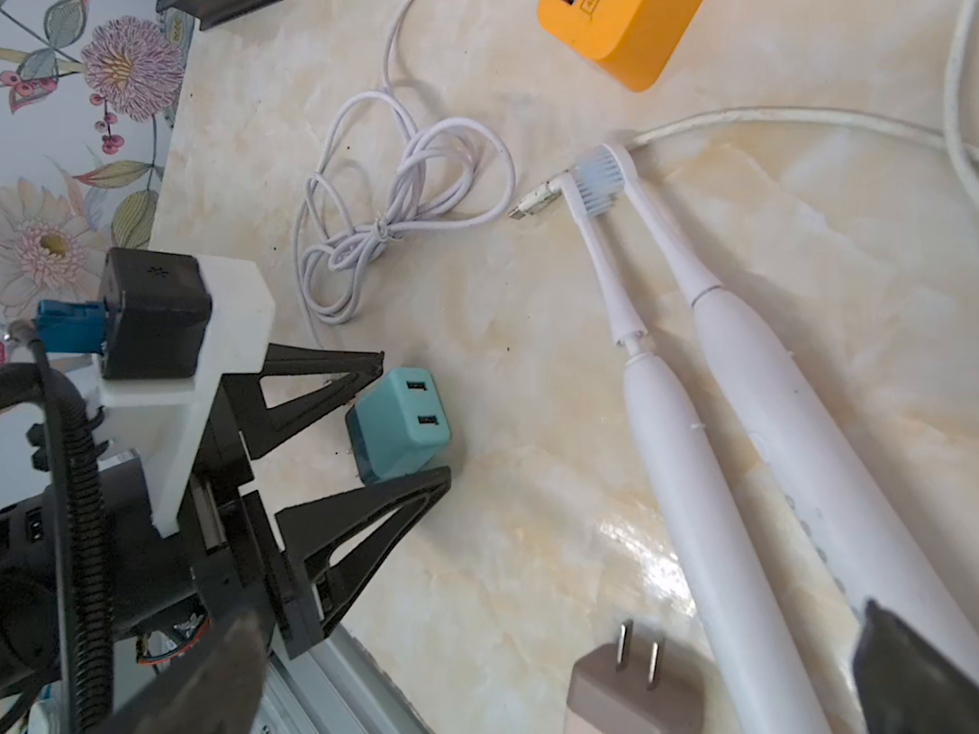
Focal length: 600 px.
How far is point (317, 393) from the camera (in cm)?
30.2
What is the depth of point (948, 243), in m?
0.176
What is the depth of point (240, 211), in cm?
47.5
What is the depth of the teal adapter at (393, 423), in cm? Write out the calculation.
Real span ~ 4.9 cm
Opposite edges: (349, 436), (444, 409)
Span in pixels = sqrt((444 - 349)**2 + (436 - 409)**2) = 99 px
Distance = focal length * real span / span in pixels = 600 * 4.9 / 99 = 29.7 cm
